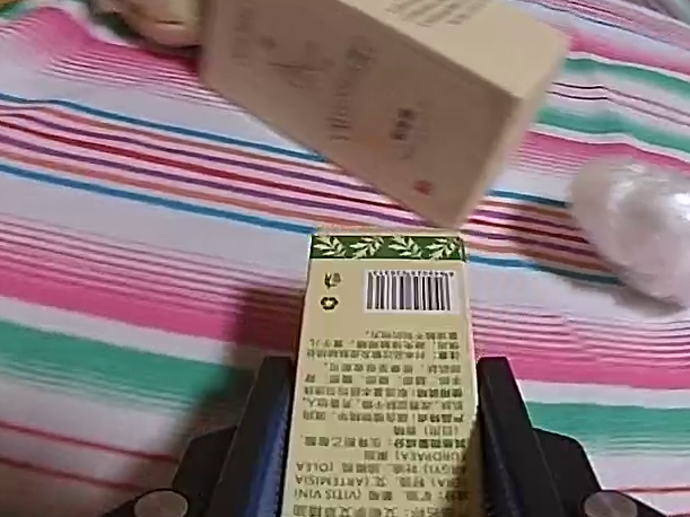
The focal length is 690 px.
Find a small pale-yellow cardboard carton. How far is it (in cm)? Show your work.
Pixel: (382, 419)
Endpoints: (290, 427), (476, 431)
Span in the image = √((476 - 290)² + (431 - 427)²) = 186 px
Physical span ≈ 2.9 cm
Depth = focal length · physical span / span in the image = 690 · 2.9 / 186 = 10.8 cm
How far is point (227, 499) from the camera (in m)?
0.080
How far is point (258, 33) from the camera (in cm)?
19.6
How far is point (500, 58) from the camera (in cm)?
18.0
